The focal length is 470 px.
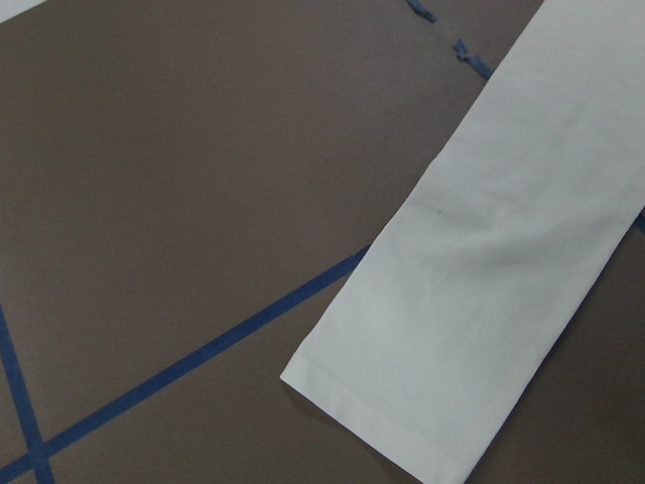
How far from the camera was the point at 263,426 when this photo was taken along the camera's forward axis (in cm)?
28.1

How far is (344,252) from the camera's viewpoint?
31.9cm

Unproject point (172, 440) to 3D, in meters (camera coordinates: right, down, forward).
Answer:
(-0.091, 0.118, 0.284)

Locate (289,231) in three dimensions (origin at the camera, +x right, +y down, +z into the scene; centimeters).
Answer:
(-2.3, -0.9, 33.0)

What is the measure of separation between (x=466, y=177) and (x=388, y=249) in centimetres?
7.7

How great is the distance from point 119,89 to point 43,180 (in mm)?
99

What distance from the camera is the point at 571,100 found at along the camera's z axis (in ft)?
1.137

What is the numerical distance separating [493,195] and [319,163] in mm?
125

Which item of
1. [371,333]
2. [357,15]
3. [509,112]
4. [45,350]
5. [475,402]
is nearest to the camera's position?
[475,402]

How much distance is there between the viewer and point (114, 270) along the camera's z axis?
0.333 meters

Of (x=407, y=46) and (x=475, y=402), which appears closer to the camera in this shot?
(x=475, y=402)

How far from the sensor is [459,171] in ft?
1.092

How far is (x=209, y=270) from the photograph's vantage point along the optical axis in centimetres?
32.5

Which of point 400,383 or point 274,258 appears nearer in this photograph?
point 400,383

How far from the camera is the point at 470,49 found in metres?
0.376

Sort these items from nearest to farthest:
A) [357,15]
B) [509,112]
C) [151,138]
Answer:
[509,112] → [151,138] → [357,15]

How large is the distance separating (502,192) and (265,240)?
16.7 cm

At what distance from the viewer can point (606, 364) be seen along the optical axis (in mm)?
273

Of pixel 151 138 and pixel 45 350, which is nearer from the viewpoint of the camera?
pixel 45 350

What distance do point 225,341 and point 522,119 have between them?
26.4 centimetres

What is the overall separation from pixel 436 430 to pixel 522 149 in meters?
0.201

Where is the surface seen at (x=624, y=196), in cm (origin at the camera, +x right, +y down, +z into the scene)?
(20.1, -3.2, 31.2)

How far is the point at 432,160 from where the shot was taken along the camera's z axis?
1.113 feet
